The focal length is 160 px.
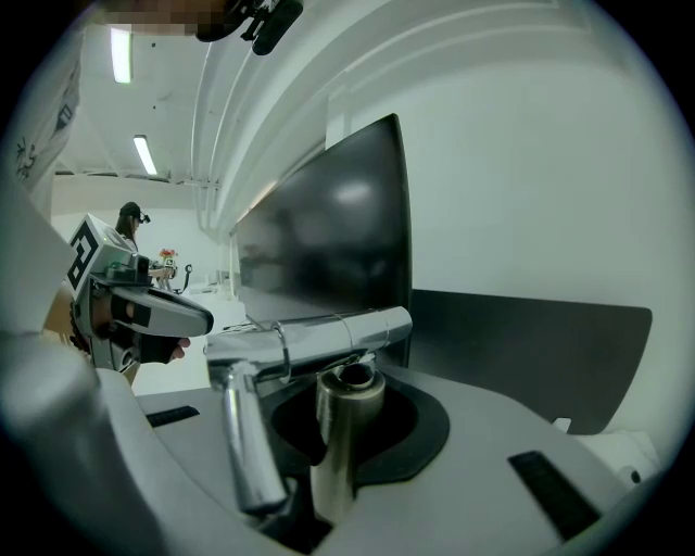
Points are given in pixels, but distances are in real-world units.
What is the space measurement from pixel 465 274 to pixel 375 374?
0.298 meters

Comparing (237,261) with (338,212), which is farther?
(237,261)

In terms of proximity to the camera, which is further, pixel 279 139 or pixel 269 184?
pixel 269 184

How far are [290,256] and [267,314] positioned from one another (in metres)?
0.203

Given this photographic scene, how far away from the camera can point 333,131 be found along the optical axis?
1.511 ft

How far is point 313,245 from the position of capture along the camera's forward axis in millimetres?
230

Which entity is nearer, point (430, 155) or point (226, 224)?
point (430, 155)

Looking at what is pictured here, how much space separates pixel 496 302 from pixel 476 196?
0.665ft

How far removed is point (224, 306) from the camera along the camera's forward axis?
1092mm

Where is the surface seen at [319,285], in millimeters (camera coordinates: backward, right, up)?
(-232, -41, -12)

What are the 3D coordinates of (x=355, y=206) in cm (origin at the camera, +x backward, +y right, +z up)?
(-17.5, 0.8, 7.8)

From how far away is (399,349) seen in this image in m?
0.162

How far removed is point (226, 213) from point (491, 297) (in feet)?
9.970

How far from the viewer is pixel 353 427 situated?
0.071 metres

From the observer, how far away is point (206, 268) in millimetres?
2779

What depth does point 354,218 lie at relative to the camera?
0.584ft

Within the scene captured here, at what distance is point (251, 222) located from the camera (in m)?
0.399

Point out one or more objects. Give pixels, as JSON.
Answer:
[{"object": "horizontal tube", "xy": [327, 331]}, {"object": "upright chrome stem", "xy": [342, 436]}]
